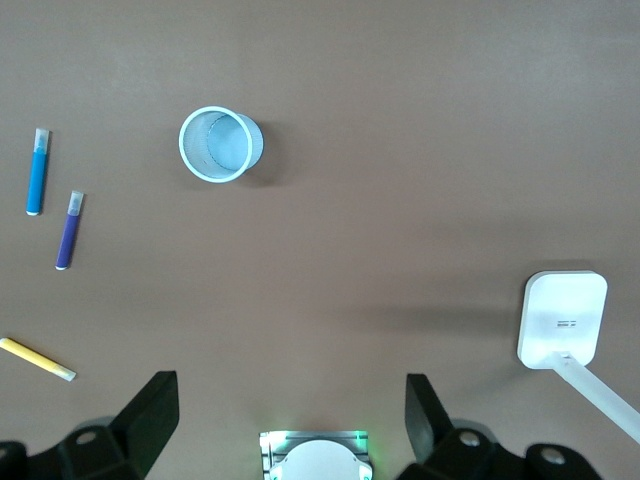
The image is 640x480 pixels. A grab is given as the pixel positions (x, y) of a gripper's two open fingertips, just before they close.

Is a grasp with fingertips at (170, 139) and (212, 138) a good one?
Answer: Yes

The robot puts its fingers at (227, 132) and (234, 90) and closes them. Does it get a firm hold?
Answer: Yes

